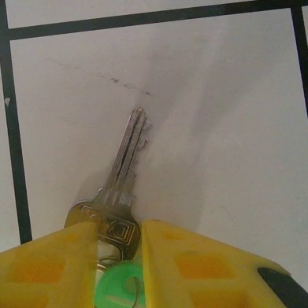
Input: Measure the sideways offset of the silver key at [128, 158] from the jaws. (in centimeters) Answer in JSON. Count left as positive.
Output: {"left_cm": -0.3}
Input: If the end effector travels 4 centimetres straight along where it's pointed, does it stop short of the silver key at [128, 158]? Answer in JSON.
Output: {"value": false}
